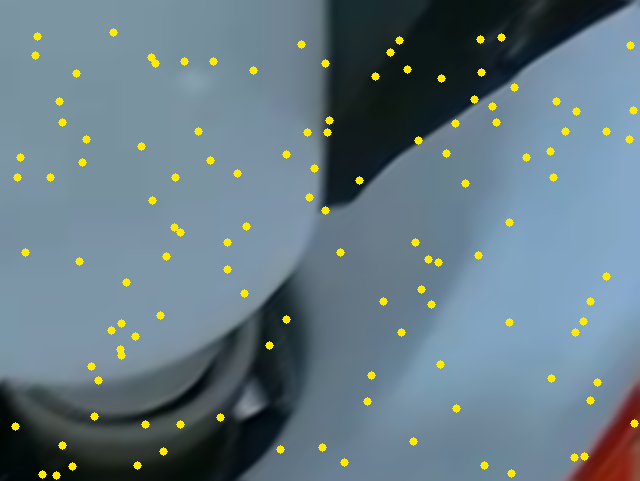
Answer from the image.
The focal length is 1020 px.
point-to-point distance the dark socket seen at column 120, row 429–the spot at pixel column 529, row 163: 2.6 inches
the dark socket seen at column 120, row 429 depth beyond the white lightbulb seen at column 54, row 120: 1.3 inches
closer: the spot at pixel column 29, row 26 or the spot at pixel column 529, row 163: the spot at pixel column 29, row 26
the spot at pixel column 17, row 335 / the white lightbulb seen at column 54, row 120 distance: 0.7 inches
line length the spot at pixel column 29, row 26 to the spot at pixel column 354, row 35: 1.0 inches
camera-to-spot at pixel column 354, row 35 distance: 3.3 inches
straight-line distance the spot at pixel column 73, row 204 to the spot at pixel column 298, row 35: 0.9 inches
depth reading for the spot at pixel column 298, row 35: 3.5 inches
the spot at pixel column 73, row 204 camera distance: 3.3 inches
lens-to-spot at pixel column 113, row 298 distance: 3.4 inches
